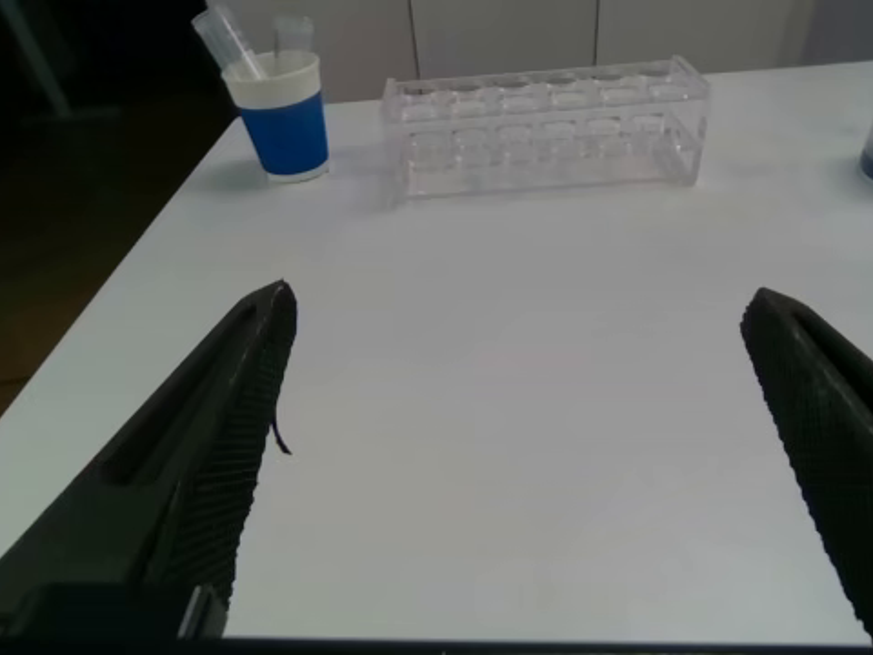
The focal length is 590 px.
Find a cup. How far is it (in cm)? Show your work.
Position in the image: (279, 100)
Edge pixels: (269, 52), (281, 181)
Apparent size = sqrt((281 - 269)**2 + (181 - 52)**2) = 130 px
True size ~ 10.8 cm
Depth = focal length * true size / apparent size = 590 * 10.8 / 130 = 49.0 cm
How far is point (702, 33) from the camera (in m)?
1.113
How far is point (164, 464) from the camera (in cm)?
7.6
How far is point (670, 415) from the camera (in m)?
0.287
